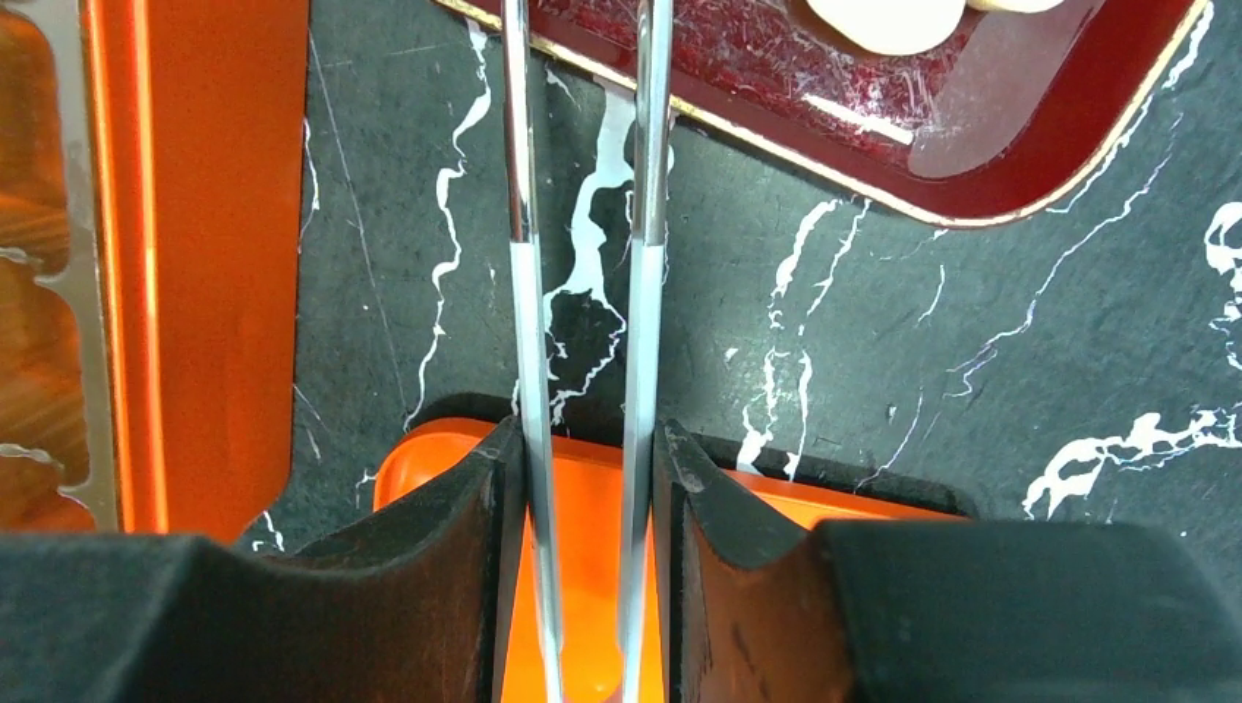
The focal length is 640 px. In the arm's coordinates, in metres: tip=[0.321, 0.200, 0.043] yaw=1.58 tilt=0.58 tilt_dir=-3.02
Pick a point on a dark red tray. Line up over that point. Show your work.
Dark red tray: pixel (964, 131)
Spot straight below the gripper: (600, 389)
Error right in the picture: about 0.087 m
Error up in the picture: about 0.068 m
Picture right, in the arm's axes = (cos(yaw), sin(yaw)) = (cos(1.58), sin(1.58)) = (-0.009, 1.000)
Picture up, in the arm's axes = (-sin(yaw), cos(yaw)) = (-1.000, -0.009)
Move = error right * picture right + error up * picture up = 0.087 * (-0.009, 1.000) + 0.068 * (-1.000, -0.009) = (-0.069, 0.086) m
New position = tip + move = (0.321, 0.200) + (-0.069, 0.086) = (0.252, 0.286) m
Distance to move = sqrt((-0.069)^2 + 0.086^2) = 0.110 m
Lined up before the move (within 0.02 m)? 0.110 >= 0.02, so no
